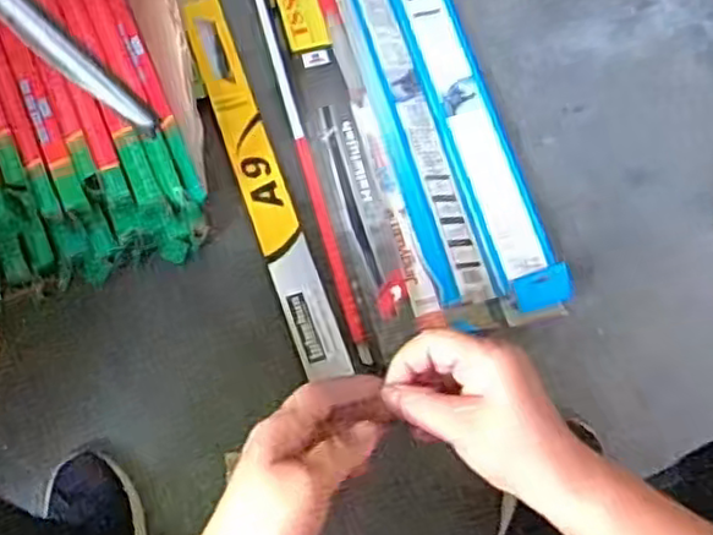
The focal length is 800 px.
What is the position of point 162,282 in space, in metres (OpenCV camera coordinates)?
(-0.226, 0.017, 0.912)

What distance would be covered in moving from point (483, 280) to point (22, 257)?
1.683 feet

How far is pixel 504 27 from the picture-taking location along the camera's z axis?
1.060 metres

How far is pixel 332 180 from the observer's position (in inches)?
36.34

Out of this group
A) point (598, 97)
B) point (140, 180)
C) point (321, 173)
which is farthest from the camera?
point (598, 97)

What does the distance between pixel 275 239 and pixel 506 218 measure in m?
0.266

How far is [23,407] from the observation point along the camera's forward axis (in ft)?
2.727

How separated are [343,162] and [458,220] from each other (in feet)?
0.480

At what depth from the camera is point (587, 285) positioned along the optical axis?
38.02 inches

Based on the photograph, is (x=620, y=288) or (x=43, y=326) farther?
(x=620, y=288)

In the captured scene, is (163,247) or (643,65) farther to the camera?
(643,65)

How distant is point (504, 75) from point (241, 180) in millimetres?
364

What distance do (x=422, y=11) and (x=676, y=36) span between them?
331 millimetres

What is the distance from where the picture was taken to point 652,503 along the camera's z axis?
0.409 metres

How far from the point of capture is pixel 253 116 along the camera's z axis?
3.107 feet

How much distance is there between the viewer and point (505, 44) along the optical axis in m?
1.053

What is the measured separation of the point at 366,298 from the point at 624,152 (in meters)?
0.371

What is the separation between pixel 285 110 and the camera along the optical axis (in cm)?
96.4

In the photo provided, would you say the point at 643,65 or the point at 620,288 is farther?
the point at 643,65

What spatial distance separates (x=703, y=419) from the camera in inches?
36.46

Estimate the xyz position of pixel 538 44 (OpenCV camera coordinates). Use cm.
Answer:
(22.7, -28.2, 106.1)

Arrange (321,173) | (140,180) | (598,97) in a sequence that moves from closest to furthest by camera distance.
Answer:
(140,180)
(321,173)
(598,97)

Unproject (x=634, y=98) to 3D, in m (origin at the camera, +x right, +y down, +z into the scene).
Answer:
(0.339, -0.208, 1.049)
